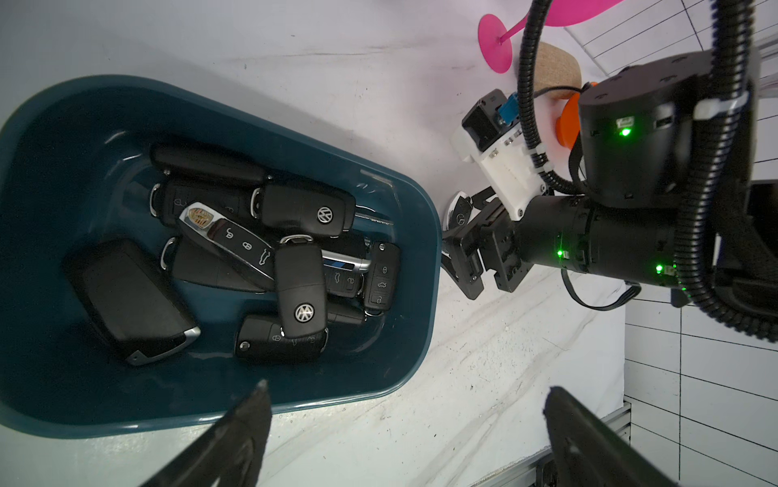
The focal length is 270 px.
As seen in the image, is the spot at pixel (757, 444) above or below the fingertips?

Below.

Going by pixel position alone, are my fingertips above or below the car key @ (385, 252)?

Below.

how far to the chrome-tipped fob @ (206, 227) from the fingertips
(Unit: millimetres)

159mm.

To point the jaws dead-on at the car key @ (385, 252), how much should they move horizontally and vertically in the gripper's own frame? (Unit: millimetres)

16mm left and 38mm down.

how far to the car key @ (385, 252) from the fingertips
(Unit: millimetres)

176mm.

